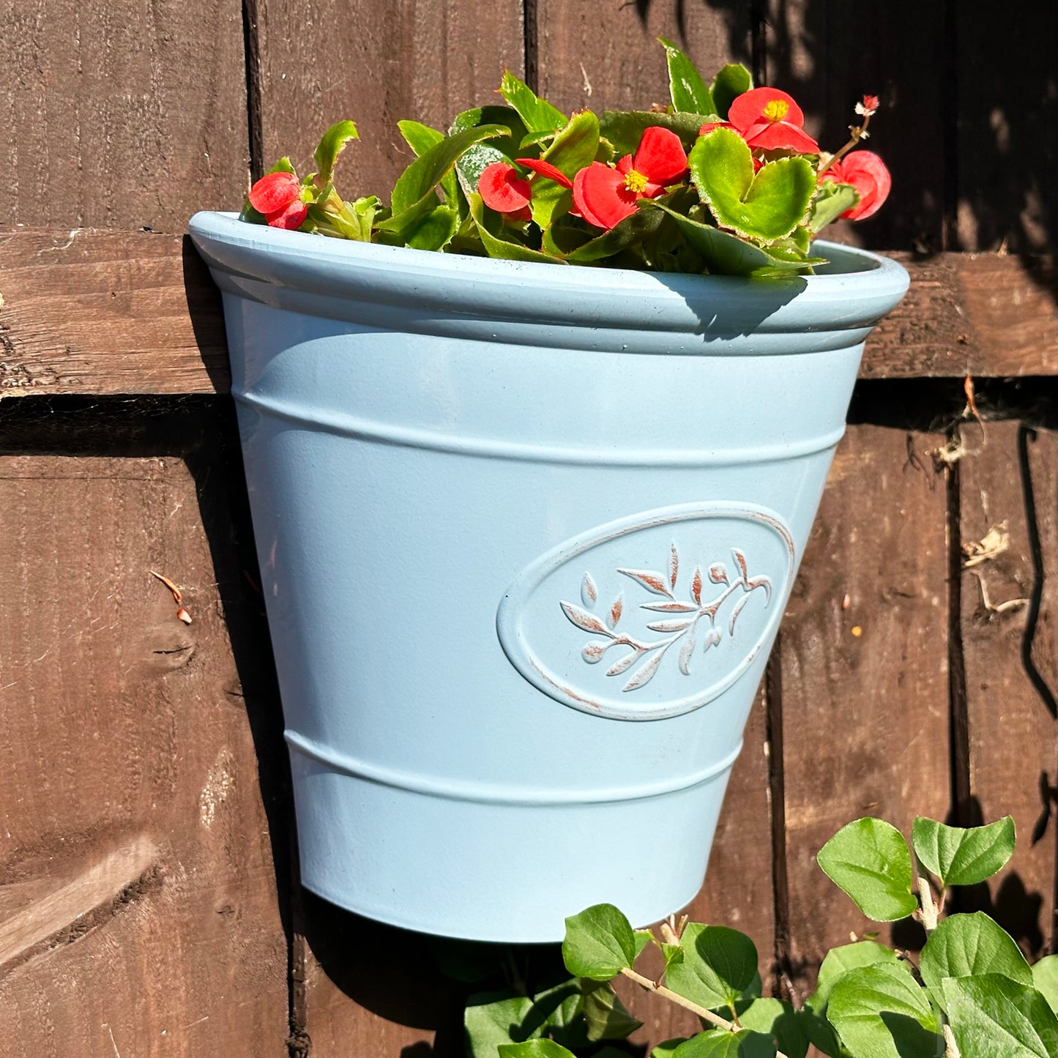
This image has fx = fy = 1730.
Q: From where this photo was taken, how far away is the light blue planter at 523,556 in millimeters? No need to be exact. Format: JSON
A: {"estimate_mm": 705}
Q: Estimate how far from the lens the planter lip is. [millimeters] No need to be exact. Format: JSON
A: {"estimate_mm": 660}
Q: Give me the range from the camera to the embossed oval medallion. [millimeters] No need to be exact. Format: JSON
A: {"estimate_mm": 716}
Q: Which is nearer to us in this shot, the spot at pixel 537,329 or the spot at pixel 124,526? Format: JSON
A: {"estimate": "spot at pixel 537,329"}
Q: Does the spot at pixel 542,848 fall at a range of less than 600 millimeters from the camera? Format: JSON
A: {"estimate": false}
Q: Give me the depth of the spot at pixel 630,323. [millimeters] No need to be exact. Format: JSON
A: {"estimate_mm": 671}
